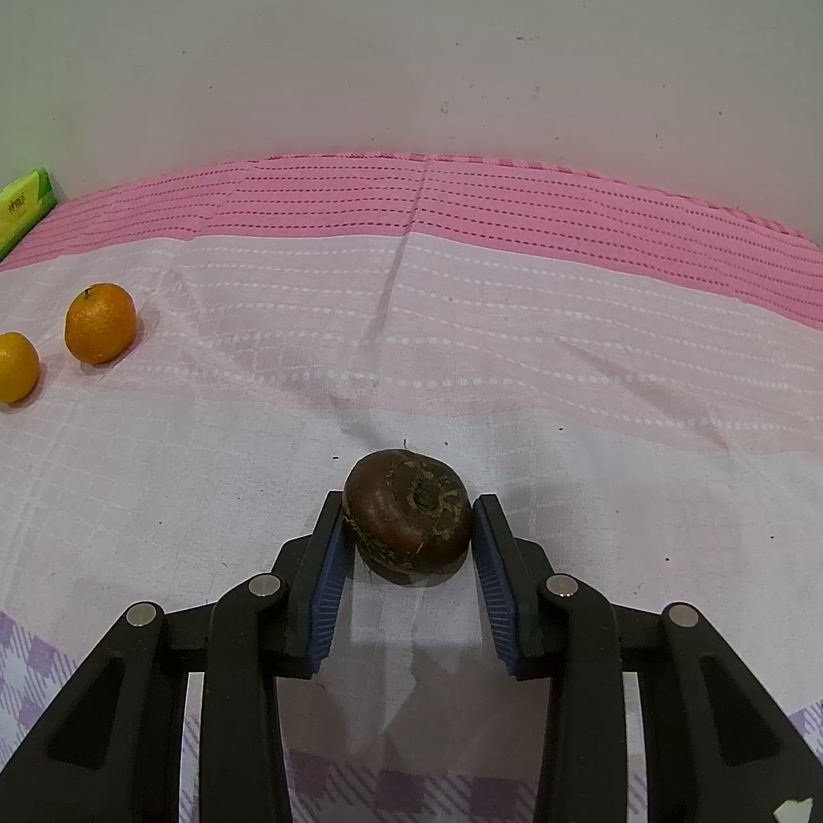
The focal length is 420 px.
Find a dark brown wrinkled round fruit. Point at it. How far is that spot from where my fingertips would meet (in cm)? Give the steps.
Where the fingertips would meet: at (414, 517), depth ≈ 12.9 cm
Dark brown wrinkled round fruit: at (404, 502), depth ≈ 9.9 cm
Forward = object depth - fingertip depth = 9.9 - 12.9 = -3.0 cm
Right of the fingertips ≈ -0.3 cm
Down from the fingertips ≈ -1.2 cm
Straight-line distance = √(forward² + right² + down²) = √((-3.0)² + (-0.3)² + (-1.2)²) = 3.2 cm
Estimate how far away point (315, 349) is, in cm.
16.5
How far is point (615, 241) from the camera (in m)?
0.238
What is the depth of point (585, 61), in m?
0.232
